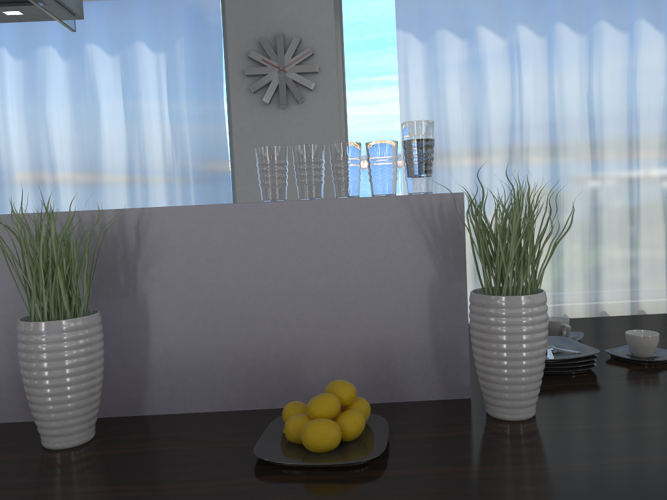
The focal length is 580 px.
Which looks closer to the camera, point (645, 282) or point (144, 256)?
point (144, 256)

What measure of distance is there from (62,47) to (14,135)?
0.72 metres

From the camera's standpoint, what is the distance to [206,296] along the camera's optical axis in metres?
1.23

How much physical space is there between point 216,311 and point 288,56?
122 inches

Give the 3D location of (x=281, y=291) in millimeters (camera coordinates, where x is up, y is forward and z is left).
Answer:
(-88, 1235, 111)

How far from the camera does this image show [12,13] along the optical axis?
2.05m

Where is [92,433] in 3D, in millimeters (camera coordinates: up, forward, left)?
(-356, 1117, 467)

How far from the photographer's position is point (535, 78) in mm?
4119

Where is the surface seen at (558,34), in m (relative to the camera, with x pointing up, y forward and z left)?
(1.54, 4.14, -1.61)

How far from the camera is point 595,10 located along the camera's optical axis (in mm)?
4130

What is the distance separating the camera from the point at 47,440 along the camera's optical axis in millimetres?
1076

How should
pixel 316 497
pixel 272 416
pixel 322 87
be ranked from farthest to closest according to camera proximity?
pixel 322 87
pixel 272 416
pixel 316 497

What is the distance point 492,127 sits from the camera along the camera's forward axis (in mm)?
4170

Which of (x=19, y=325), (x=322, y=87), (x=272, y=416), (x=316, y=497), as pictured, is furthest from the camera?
(x=322, y=87)

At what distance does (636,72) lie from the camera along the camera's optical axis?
417cm

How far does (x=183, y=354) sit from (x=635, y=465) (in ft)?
2.85

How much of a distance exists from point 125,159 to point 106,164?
17cm

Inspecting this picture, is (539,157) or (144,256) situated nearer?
(144,256)

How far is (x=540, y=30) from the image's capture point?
13.4 ft

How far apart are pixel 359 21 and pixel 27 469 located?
3.96m

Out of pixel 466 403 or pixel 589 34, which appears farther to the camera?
pixel 589 34

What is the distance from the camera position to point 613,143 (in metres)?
4.17

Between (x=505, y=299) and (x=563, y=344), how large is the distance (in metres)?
0.55
